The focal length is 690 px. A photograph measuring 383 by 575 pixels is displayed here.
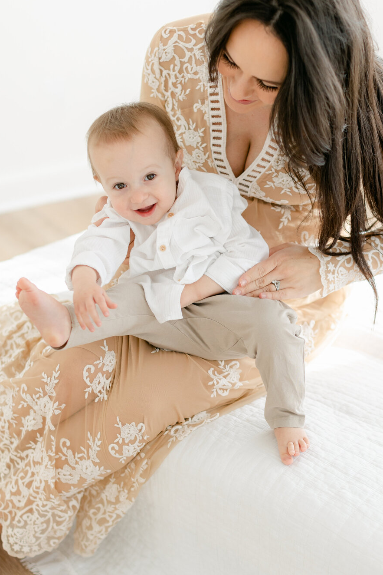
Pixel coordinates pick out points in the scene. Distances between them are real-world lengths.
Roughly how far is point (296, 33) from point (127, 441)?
0.73m

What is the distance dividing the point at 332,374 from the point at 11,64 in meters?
2.20

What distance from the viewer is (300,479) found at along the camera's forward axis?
45.2 inches

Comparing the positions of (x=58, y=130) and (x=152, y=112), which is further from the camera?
(x=58, y=130)

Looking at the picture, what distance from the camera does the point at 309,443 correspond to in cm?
122

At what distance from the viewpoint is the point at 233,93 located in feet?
3.68

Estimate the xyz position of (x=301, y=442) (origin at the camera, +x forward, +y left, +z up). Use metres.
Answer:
(1.19, -0.19, -0.27)

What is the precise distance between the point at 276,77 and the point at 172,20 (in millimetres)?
2575

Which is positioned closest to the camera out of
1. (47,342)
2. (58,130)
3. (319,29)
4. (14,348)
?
(319,29)

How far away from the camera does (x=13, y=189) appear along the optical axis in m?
3.16

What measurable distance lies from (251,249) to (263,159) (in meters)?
0.18

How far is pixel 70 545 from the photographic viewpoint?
1.45 m

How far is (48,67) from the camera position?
3103 mm

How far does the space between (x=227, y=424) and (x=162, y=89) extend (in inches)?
27.5

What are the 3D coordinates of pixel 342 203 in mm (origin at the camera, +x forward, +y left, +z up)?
(1217, -265, 146)

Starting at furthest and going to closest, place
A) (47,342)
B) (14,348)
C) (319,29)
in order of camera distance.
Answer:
1. (14,348)
2. (47,342)
3. (319,29)

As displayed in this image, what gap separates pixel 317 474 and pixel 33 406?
532mm

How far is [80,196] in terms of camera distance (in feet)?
11.0

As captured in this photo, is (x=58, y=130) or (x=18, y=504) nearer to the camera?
(x=18, y=504)

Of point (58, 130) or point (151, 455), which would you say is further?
point (58, 130)

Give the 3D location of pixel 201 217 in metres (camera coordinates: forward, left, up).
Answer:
(1.27, -0.02, 0.13)

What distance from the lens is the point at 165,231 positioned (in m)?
1.26

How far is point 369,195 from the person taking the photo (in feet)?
4.10
